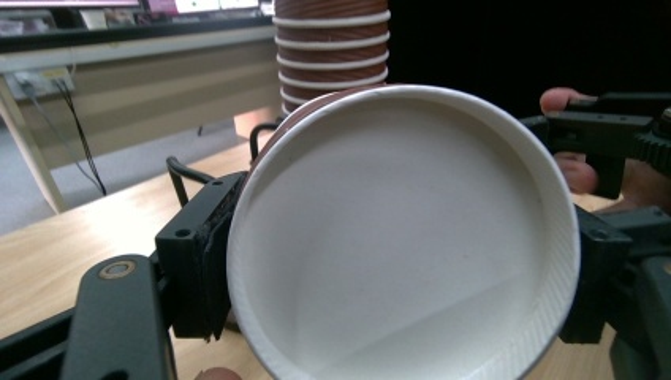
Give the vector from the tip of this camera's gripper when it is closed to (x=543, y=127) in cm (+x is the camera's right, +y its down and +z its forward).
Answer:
(11.0, -3.8, 8.6)

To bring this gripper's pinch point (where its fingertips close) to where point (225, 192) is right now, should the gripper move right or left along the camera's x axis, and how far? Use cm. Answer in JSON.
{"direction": "left", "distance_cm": 3.8}

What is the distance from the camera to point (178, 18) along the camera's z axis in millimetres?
1688

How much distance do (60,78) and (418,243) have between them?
4.970ft

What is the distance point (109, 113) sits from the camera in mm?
1338

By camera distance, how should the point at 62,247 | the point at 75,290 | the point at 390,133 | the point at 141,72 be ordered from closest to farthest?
the point at 390,133
the point at 75,290
the point at 62,247
the point at 141,72

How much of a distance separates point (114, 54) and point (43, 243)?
3.905 feet

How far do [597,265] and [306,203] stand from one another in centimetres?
6.2

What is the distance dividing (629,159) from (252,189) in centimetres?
19.6

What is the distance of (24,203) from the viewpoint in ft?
5.603

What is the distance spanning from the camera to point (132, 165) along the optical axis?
6.694 feet

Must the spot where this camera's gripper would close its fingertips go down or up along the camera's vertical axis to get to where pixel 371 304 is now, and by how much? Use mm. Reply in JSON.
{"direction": "down", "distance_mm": 24}

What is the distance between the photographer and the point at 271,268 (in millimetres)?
77

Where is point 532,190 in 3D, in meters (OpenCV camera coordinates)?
(0.043, 0.000, 0.075)

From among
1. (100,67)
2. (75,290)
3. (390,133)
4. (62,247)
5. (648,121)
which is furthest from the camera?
(100,67)

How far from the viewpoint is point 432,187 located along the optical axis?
0.252 feet

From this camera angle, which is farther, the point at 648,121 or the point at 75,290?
the point at 75,290

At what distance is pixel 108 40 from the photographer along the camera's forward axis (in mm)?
958

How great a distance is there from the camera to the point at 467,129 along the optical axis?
2.89 inches

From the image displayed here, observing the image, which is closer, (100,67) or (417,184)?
(417,184)

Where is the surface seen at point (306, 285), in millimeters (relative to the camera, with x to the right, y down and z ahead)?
(-7, 22, 78)

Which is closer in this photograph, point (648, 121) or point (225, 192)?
point (225, 192)

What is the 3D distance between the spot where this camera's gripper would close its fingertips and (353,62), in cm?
16.0

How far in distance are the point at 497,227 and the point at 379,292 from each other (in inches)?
1.20

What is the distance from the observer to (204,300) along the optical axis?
0.244 ft

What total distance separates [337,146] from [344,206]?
0.013 metres

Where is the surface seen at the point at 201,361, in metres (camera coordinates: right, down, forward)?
(-0.093, 0.119, 0.237)
